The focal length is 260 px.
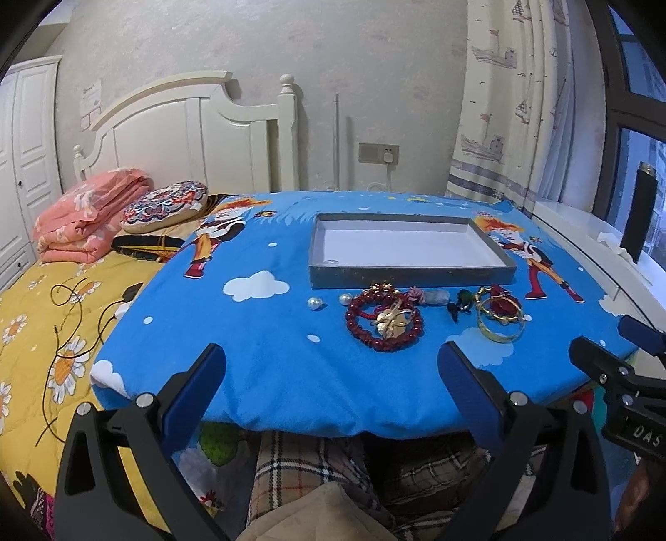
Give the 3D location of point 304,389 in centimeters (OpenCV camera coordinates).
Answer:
(-2.3, 9.5, 19.5)

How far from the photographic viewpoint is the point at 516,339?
0.227 m

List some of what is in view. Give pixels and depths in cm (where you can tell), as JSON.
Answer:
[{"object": "red bead bracelet", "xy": [384, 323]}, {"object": "tray", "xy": [410, 278], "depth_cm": 30.2}]

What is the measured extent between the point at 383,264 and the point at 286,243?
163mm

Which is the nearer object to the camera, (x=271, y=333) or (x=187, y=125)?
(x=271, y=333)

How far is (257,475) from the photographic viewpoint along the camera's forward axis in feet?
0.810

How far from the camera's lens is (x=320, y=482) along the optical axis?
9.17 inches

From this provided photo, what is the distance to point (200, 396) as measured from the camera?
8.0cm

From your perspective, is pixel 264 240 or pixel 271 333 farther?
pixel 264 240

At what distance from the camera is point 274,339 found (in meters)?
0.242

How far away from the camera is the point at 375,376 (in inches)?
8.13

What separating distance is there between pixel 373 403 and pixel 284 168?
102.1 cm

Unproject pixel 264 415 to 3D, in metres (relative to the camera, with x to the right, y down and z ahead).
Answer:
(-0.053, 0.112, 0.176)

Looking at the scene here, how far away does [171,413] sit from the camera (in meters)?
0.059

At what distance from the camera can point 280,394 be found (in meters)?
0.191

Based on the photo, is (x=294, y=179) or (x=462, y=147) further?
(x=294, y=179)

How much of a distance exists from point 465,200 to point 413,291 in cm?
51.3

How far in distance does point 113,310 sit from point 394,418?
0.663 m
